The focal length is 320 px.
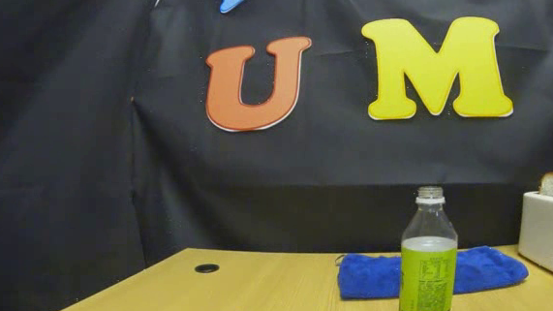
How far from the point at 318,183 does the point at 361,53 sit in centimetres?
37.1

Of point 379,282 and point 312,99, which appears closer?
point 379,282

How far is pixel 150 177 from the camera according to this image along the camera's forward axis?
83.6 cm

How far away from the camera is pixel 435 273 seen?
0.24 m

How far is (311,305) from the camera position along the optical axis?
40.4 centimetres

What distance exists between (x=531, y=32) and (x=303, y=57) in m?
0.61

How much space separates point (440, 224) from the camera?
25.3 centimetres

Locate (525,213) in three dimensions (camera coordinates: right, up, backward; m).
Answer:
(0.500, -0.118, -0.468)

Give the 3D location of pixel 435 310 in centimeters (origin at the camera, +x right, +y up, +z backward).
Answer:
(14.9, -16.7, -23.2)

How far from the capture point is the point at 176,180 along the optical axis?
822 millimetres

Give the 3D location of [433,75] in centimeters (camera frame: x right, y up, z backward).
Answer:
(34.6, 22.1, -62.3)

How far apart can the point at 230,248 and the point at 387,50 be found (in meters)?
0.68

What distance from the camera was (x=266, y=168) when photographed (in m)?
0.73

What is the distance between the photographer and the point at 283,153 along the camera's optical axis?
2.373 feet

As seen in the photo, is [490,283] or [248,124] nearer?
[490,283]

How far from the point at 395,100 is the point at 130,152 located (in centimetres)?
74.4

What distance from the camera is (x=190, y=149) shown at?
2.654ft

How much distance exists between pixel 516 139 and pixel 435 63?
27.4 centimetres

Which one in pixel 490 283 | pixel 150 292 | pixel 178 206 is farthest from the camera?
pixel 178 206

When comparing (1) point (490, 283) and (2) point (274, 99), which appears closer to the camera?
(1) point (490, 283)

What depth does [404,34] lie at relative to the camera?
0.65 metres

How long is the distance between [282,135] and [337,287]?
414 millimetres

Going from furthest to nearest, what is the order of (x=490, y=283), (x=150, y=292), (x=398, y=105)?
(x=398, y=105) > (x=150, y=292) > (x=490, y=283)
